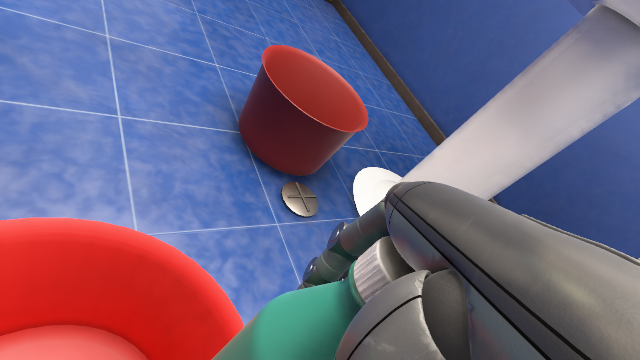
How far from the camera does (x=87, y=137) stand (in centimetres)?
69.4

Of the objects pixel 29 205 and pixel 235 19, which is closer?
pixel 29 205

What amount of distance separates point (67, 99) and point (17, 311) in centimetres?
50.0

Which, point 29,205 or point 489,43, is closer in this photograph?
point 29,205

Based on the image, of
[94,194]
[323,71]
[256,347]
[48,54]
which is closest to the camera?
[256,347]

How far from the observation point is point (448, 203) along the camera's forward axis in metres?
0.10

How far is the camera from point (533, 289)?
2.51 inches

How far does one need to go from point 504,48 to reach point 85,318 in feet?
6.27

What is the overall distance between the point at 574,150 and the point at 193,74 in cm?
155.5

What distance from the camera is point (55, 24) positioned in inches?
33.13

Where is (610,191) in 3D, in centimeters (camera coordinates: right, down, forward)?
(117.1, 4.6, 132.6)

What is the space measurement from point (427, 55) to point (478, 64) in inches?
12.80

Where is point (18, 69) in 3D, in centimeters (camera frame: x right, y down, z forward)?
(-64.5, -23.6, 70.3)

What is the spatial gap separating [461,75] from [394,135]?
22.32 inches

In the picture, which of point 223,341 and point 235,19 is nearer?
point 223,341

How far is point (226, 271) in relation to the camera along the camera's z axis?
0.68 metres

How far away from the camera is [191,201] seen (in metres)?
0.74

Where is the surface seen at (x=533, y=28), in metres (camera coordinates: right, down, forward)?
(1.002, -0.711, 1.543)

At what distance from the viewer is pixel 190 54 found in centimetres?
108.8

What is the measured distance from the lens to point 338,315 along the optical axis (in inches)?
5.46

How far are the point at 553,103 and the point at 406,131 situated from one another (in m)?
0.99

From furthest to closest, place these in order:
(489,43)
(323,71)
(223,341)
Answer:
1. (489,43)
2. (323,71)
3. (223,341)

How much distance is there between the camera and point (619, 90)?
0.71 m
